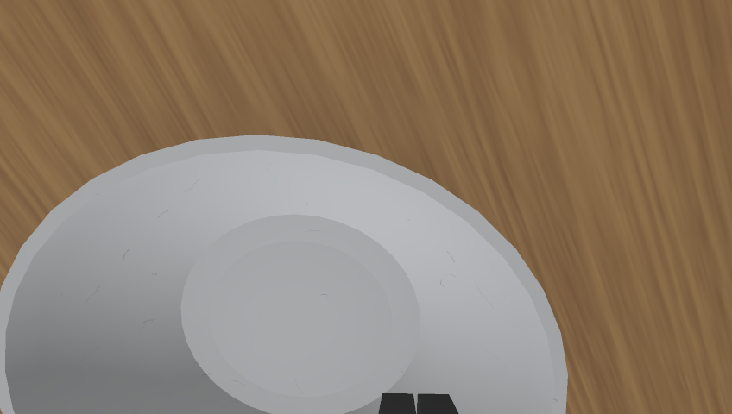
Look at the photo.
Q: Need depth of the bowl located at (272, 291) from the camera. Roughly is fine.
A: 15 centimeters.
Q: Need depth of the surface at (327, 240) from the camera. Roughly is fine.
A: 15 centimeters.
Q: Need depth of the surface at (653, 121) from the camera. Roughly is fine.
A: 14 centimeters.
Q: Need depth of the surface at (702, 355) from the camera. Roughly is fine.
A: 16 centimeters.
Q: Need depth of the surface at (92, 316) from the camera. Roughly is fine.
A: 14 centimeters.
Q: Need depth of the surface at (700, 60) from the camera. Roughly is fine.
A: 13 centimeters.
